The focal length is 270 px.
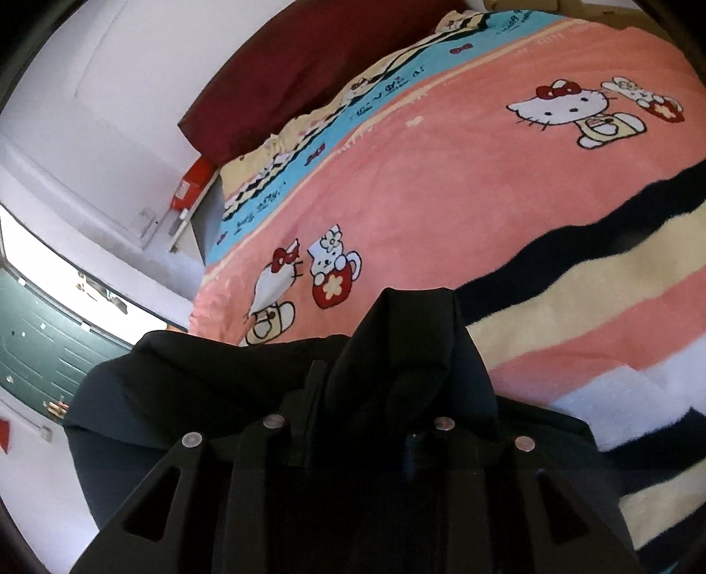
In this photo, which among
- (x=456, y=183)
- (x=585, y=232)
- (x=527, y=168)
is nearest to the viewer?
(x=585, y=232)

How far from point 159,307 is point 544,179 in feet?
4.902

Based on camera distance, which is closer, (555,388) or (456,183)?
(555,388)

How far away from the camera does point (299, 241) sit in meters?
0.454

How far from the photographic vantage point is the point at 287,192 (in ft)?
2.237

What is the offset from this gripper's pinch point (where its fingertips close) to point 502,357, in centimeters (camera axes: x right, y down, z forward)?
(9.7, 0.3, 3.6)

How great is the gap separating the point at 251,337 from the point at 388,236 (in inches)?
10.19

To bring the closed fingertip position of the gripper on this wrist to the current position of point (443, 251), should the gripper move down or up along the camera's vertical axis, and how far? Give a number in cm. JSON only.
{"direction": "up", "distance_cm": 8.3}

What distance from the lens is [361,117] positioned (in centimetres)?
60.5

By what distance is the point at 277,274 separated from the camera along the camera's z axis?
17.63 inches

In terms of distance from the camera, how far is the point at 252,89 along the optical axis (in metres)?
0.879

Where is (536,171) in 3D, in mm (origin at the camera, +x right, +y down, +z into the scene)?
(181, -131, 211)

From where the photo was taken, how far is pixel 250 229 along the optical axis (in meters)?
0.749

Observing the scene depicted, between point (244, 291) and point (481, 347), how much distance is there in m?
0.455

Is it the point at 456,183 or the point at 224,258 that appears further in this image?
the point at 224,258

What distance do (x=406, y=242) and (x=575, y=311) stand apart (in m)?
0.187

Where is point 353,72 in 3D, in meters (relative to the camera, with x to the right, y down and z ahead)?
(-0.027, -0.972, 0.856)

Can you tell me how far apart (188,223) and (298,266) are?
95.0cm

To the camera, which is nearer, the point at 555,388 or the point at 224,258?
the point at 555,388

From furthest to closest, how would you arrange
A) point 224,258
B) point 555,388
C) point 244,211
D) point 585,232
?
point 244,211 → point 224,258 → point 585,232 → point 555,388

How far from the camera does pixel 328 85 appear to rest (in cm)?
90.0

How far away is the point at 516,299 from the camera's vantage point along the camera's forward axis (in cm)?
17.7

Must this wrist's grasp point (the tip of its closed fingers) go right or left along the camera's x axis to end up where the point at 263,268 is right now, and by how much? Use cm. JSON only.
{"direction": "left", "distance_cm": 18.4}

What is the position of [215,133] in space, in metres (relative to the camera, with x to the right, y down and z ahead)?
(-0.710, -0.823, 1.017)

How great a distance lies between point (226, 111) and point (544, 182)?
4.414ft

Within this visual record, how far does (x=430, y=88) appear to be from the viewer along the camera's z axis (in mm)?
454

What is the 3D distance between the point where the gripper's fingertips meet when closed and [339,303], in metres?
0.190
